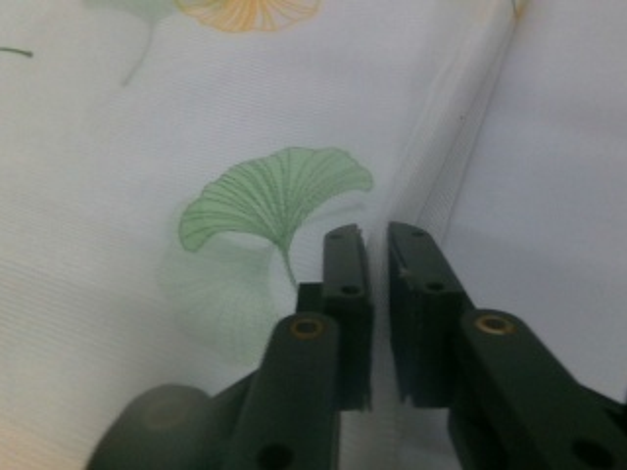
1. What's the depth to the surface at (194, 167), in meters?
Approx. 0.139 meters.
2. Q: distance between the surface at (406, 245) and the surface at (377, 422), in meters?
Approx. 0.038 meters.
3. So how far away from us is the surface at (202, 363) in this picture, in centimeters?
Approx. 11.6 centimeters.
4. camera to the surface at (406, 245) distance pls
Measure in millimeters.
Approx. 93 millimeters.
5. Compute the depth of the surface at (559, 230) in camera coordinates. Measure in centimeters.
Approx. 12.3 centimeters.
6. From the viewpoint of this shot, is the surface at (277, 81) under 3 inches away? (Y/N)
N.
